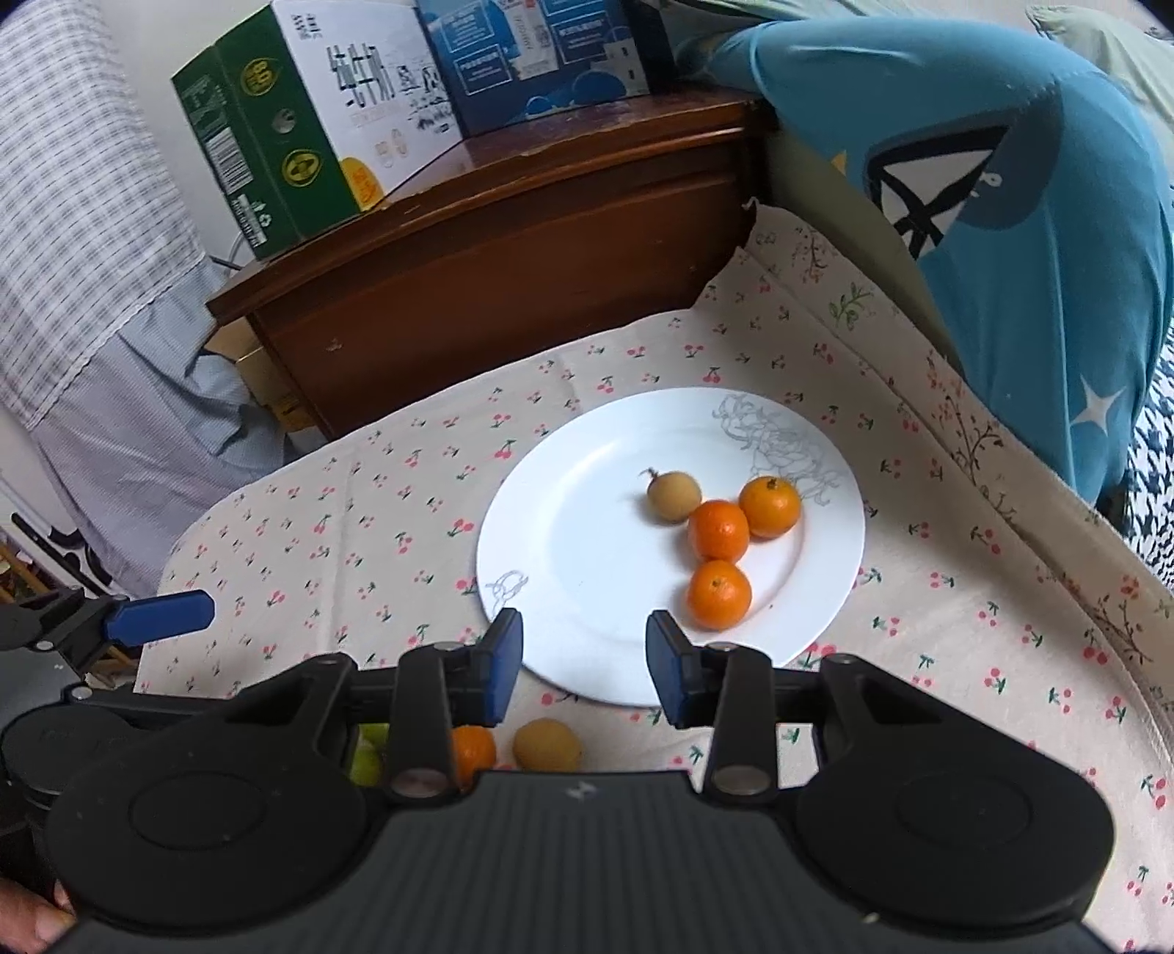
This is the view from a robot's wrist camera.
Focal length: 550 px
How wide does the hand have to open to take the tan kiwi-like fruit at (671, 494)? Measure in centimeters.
About 2.9cm.
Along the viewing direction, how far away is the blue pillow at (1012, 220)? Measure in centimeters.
About 12.9cm.
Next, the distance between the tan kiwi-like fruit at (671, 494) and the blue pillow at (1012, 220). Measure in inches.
About 8.1in.
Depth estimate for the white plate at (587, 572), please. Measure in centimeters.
About 28.1cm.
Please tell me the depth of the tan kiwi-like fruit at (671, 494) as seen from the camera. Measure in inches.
About 10.8in.
